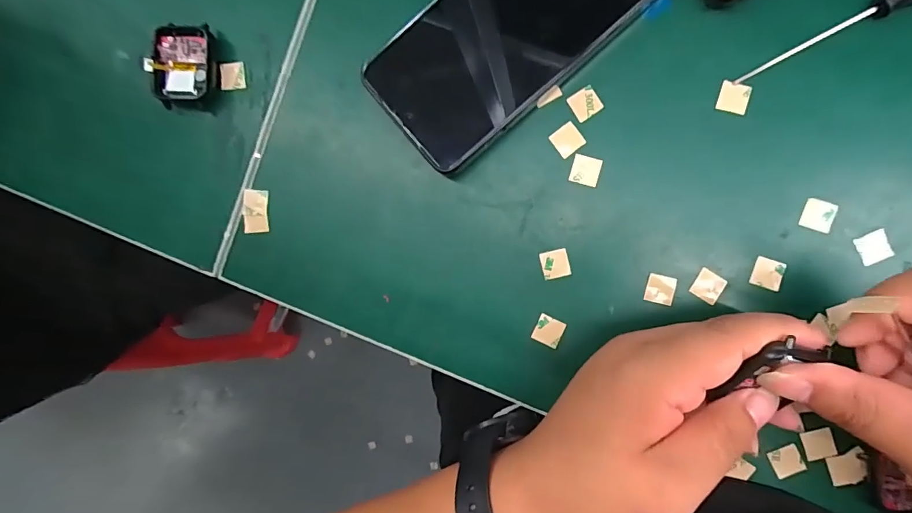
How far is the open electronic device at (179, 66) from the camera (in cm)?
26.8
